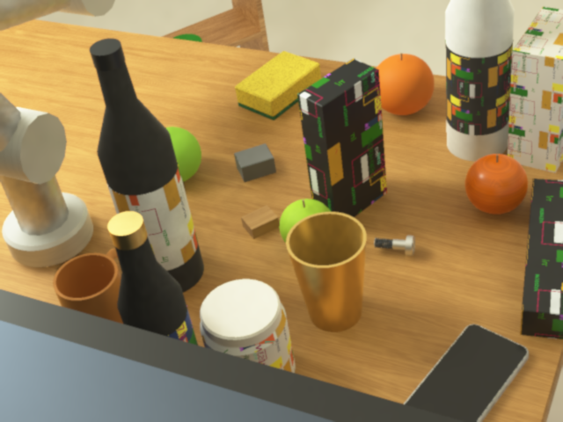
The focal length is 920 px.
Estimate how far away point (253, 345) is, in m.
0.844
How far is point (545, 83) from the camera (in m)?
1.021
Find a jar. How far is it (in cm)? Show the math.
Pixel: (247, 323)
Edges: (201, 305), (287, 330)
Apparent size = √((287 − 201)² + (330 − 305)²) = 90 px
True size ≈ 8.5 cm
Depth = focal length × true size / apparent size = 920 × 8.5 / 90 = 86.9 cm
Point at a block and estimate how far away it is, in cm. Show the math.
Pixel: (260, 221)
Edges: (245, 229), (275, 214)
Apparent size = √((275 − 245)² + (229 − 214)²) = 34 px
True size ≈ 3.9 cm
Depth = focal length × true size / apparent size = 920 × 3.9 / 34 = 105.5 cm
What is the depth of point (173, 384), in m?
0.473
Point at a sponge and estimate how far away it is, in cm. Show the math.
Pixel: (277, 84)
Edges: (246, 109), (311, 60)
Apparent size = √((311 − 246)² + (109 − 60)²) = 81 px
True size ≈ 11.4 cm
Depth = focal length × true size / apparent size = 920 × 11.4 / 81 = 129.5 cm
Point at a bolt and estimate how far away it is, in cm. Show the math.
Pixel: (397, 244)
Edges: (374, 245), (414, 245)
Apparent size = 414 − 374 = 40 px
True size ≈ 4.6 cm
Depth = focal length × true size / apparent size = 920 × 4.6 / 40 = 105.8 cm
